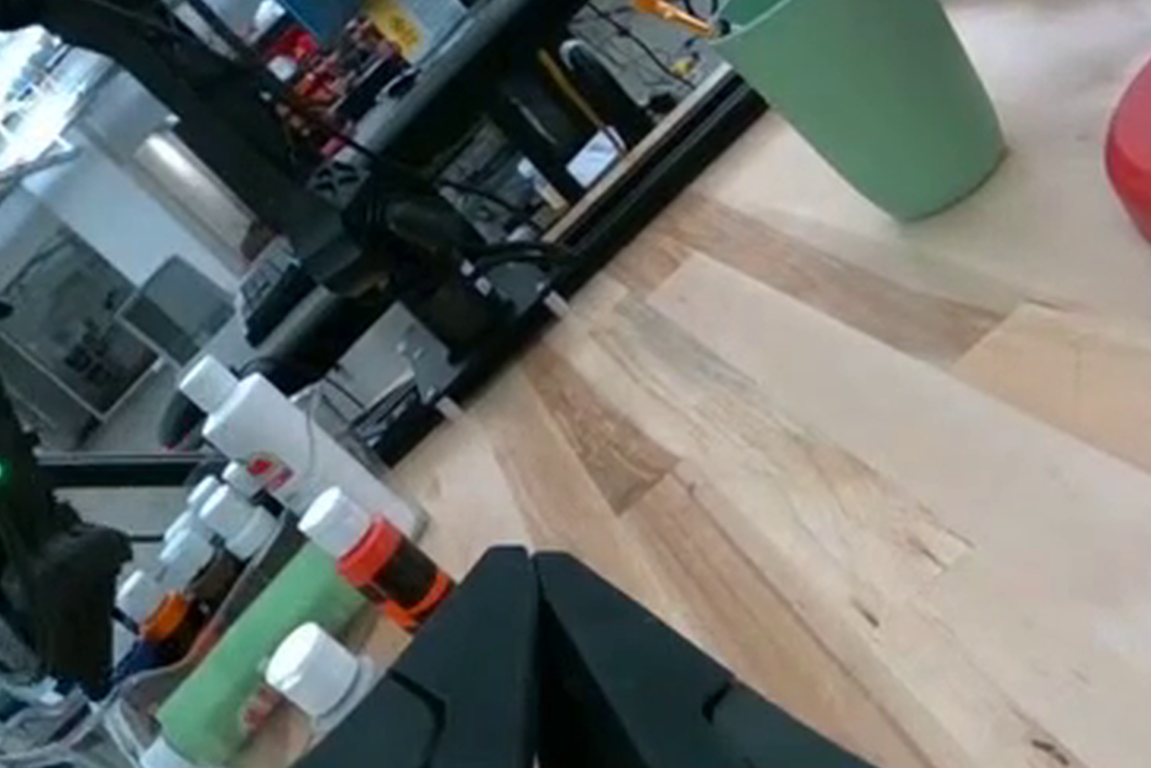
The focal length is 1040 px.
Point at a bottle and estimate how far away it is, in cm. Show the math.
Location: (264, 431)
Endpoints: (269, 491), (321, 427)
Apparent size = √((321 - 269)² + (491 - 427)²) = 82 px
Real size ≈ 4.8 cm
Depth = focal length · real size / apparent size = 1040 · 4.8 / 82 = 60.9 cm
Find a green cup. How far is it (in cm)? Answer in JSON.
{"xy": [839, 45], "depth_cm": 41.0}
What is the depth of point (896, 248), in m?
0.46
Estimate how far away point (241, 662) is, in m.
0.59
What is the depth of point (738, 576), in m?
0.38
